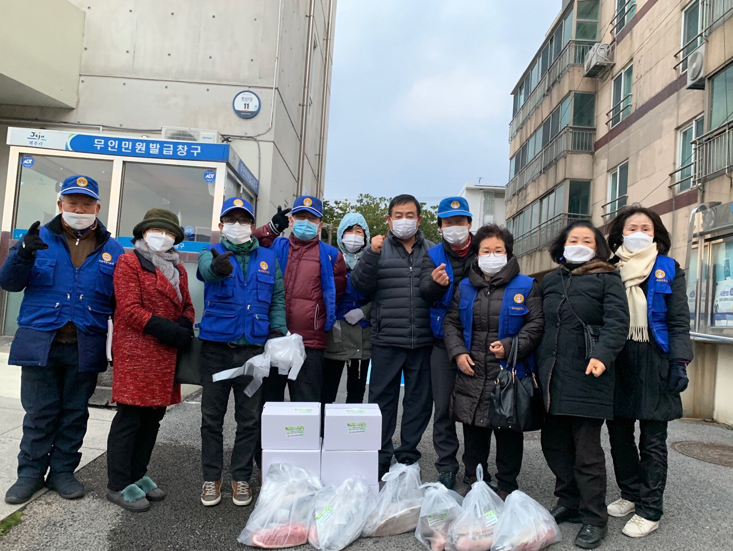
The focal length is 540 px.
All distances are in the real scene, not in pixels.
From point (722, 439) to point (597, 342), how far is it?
13.5 feet

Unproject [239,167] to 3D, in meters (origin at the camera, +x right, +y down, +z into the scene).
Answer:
(-1.86, -1.58, 8.03)

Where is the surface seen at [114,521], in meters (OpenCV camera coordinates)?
(-1.44, 1.41, 3.10)

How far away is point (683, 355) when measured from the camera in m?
3.08

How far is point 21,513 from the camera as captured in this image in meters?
3.10

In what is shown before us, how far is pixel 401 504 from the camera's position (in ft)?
9.99

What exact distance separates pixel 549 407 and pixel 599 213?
14.2 metres

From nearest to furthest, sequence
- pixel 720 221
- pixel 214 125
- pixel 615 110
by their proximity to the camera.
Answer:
pixel 720 221, pixel 214 125, pixel 615 110

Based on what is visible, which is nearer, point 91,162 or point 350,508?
point 350,508

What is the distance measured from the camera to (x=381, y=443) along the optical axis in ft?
12.0

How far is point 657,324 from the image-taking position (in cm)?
321

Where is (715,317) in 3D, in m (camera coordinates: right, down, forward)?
(4.86, 0.59, 7.42)

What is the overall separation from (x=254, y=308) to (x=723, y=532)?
10.7 feet

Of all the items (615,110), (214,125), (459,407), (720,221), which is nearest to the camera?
(459,407)

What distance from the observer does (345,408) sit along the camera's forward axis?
342 cm

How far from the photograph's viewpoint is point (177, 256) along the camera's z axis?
3630mm

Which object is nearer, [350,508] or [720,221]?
[350,508]

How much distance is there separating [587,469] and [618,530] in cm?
50

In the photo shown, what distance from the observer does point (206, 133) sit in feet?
29.4

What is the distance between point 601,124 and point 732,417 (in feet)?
38.1

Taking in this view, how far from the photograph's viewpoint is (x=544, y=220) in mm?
19984

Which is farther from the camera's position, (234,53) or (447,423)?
(234,53)

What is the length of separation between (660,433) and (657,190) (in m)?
9.94
